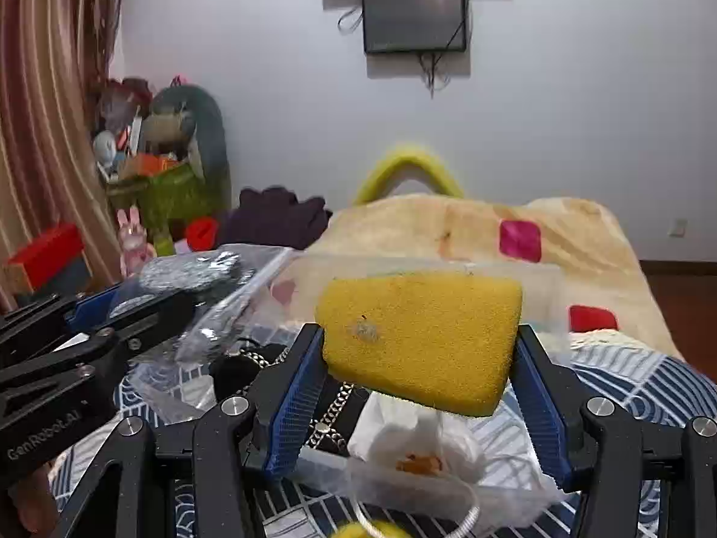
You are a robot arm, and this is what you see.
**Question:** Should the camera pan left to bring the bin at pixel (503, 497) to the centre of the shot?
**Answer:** No

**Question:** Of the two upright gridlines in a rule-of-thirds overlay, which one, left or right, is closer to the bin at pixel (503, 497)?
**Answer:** Right

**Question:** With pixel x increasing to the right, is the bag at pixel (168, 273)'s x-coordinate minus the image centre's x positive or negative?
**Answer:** Negative

